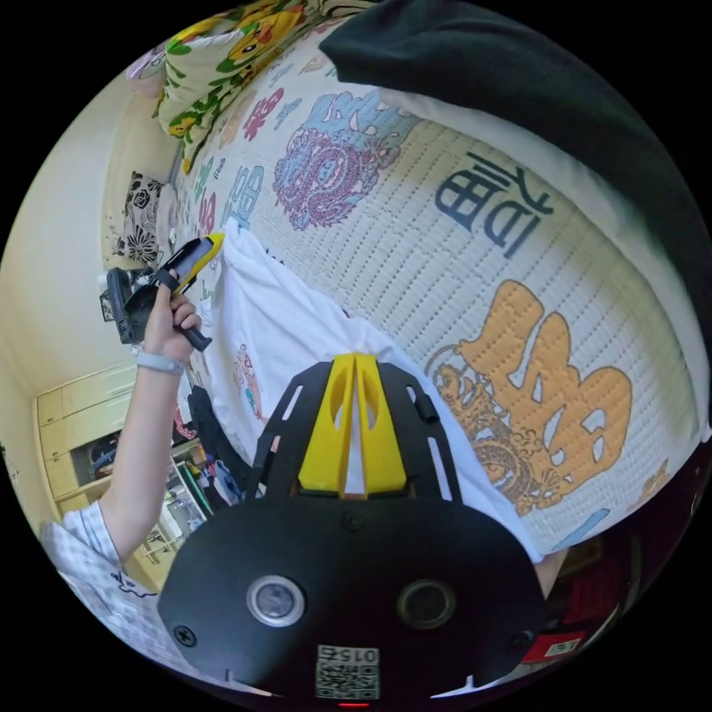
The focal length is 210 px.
Prompt: Could you check if the white t-shirt @ 296,334 is closer to the camera than 0.1 metres?
[A] No
[B] Yes
Response: [A]

Prompt: Let me check the distance from pixel 495,210 to the white t-shirt @ 296,334.
[A] 0.188 metres
[B] 0.095 metres
[C] 0.372 metres
[D] 0.048 metres
Response: [A]

Prompt: How far off is pixel 369,211 from pixel 309,209?
[A] 0.205 metres
[B] 0.064 metres
[C] 0.114 metres
[D] 0.035 metres
Response: [B]

Prompt: How far off is pixel 181,446 from whoever took this picture?
[A] 3.561 metres
[B] 2.313 metres
[C] 1.502 metres
[D] 5.483 metres
Response: [C]

Prompt: What depth would a depth sensor at the camera report for pixel 354,331?
[A] 0.046 metres
[B] 0.085 metres
[C] 0.156 metres
Response: [C]

Prompt: Estimate the distance from the camera to pixel 379,318.
[A] 0.142 metres
[B] 0.091 metres
Response: [A]

